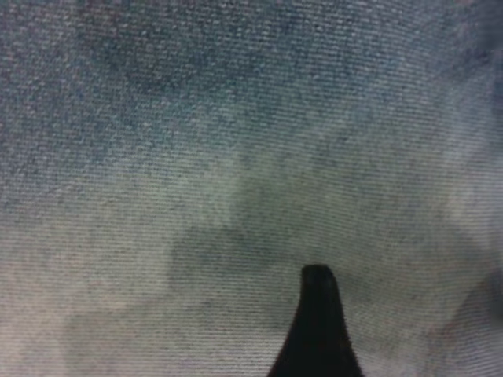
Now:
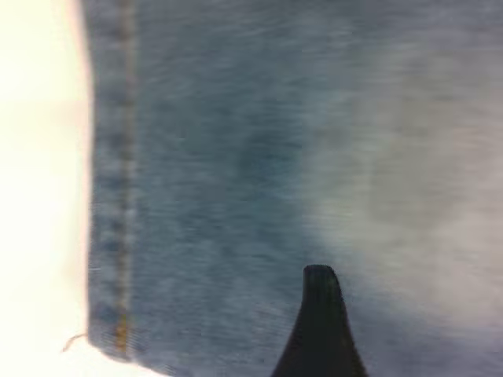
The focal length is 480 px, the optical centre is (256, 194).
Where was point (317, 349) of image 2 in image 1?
on the gripper
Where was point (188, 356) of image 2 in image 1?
out of view
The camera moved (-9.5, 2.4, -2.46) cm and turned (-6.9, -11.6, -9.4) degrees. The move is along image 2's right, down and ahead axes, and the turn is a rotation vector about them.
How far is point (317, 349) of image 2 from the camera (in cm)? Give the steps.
Same point in image 1: it moves with the camera, so can't triangulate
Depth by eye ≈ 8.7 cm
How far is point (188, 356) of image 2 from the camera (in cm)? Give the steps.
Same point in image 1: out of view, so can't triangulate
Depth by eye ≈ 18.1 cm
